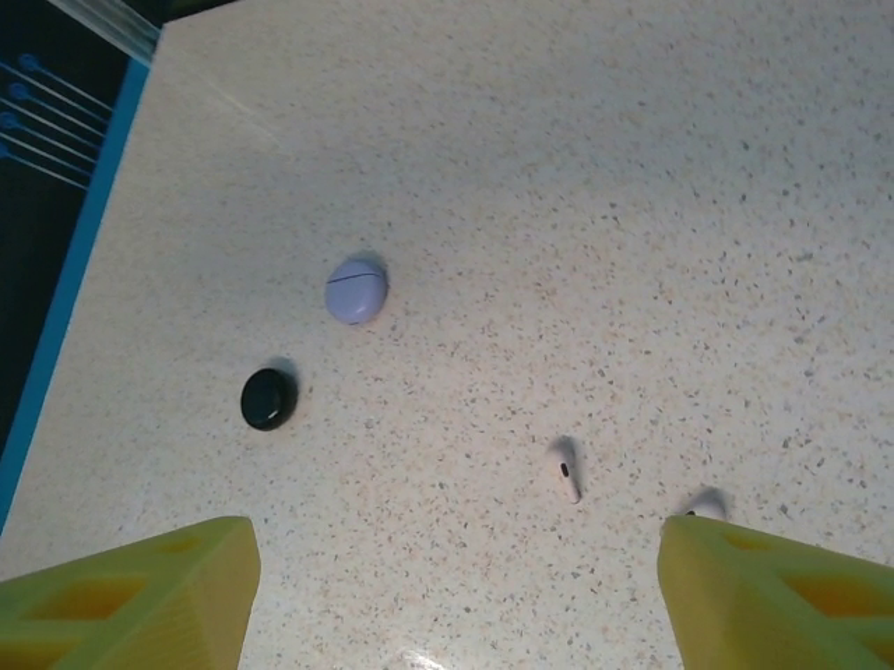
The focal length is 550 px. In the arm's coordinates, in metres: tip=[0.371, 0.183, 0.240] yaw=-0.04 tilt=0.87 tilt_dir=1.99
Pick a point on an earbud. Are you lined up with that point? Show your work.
Earbud: pixel (560, 454)
Going straight down, the gripper lands at: (658, 516)
Error right in the image: about -0.051 m
Error up in the image: about 0.035 m
Image right, in the arm's axes = (cos(yaw), sin(yaw)) = (cos(-0.04), sin(-0.04)) = (0.999, -0.040)
Image up, in the arm's axes = (-sin(yaw), cos(yaw)) = (0.040, 0.999)
Move = error right * image right + error up * image up = -0.051 * (0.999, -0.040) + 0.035 * (0.040, 0.999) = (-0.050, 0.037) m
Goal = tip + move = (0.371, 0.183) + (-0.050, 0.037) = (0.321, 0.220) m
Distance to move = sqrt((-0.050)^2 + 0.037^2) = 0.062 m
Lined up (within 0.02 m)? 0.062 >= 0.02, so no
